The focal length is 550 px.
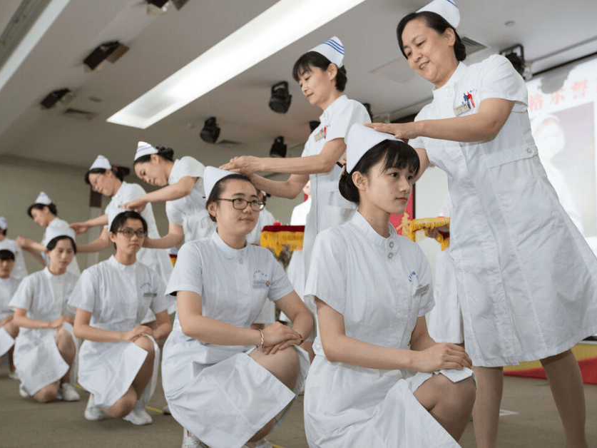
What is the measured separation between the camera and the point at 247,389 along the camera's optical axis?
167 centimetres

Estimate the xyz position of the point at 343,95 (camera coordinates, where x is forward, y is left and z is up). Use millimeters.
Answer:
(2387, -196, 557)

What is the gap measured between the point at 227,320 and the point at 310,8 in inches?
143

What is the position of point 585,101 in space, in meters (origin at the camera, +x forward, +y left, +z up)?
(4.75, -2.52, 1.07)

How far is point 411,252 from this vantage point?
1.45 meters

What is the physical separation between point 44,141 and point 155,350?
22.6 feet

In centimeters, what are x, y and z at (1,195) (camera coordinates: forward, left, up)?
(942, 498, 49)

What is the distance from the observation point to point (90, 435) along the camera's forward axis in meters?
2.44

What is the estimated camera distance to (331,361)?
1272mm

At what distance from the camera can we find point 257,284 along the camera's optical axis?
77.4 inches

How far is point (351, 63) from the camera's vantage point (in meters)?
5.42

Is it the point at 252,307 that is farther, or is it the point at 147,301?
the point at 147,301

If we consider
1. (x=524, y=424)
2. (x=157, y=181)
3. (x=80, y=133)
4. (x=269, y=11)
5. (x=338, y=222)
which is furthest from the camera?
(x=80, y=133)

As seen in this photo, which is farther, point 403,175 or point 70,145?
point 70,145

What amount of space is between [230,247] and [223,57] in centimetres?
427

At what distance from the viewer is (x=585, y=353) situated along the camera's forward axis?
4414 millimetres

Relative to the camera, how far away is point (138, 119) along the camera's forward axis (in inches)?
300

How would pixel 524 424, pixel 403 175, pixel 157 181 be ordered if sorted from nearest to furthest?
pixel 403 175 < pixel 524 424 < pixel 157 181

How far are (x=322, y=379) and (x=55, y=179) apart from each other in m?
9.70

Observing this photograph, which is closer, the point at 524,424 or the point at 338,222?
the point at 338,222

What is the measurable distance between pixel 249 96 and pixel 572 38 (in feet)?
11.2

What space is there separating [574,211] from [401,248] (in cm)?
386

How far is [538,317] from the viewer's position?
1606 millimetres
